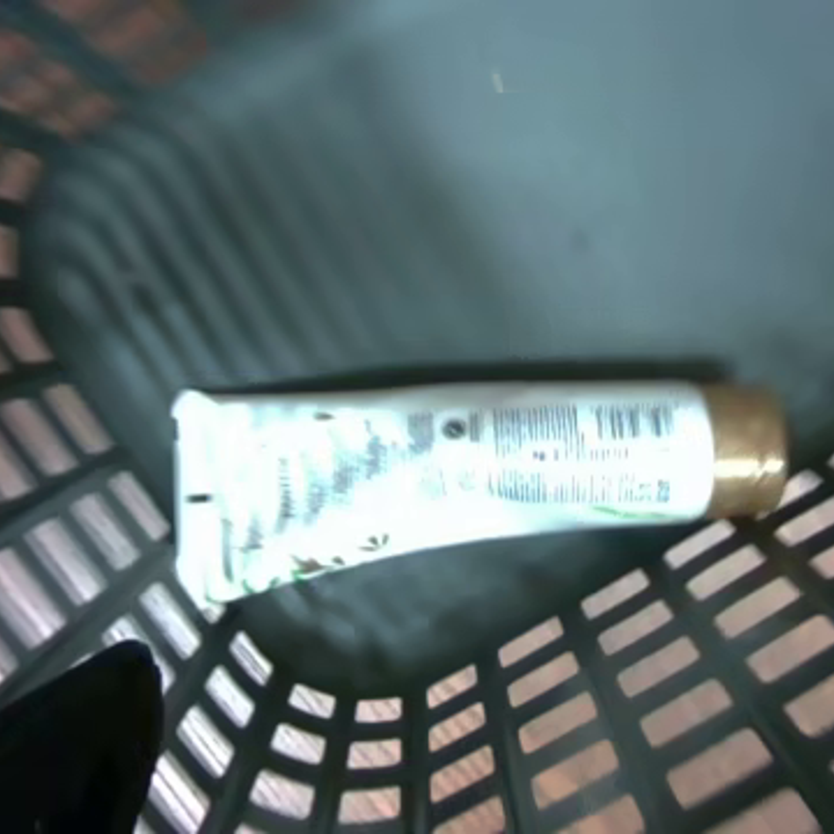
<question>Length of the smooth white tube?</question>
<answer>About 8.4 inches, I think.</answer>
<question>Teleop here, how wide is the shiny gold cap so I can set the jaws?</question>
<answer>Looks like 1.0 inches.</answer>
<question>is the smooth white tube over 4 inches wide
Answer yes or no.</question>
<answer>No.</answer>
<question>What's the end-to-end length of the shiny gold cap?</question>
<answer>1.8 inches.</answer>
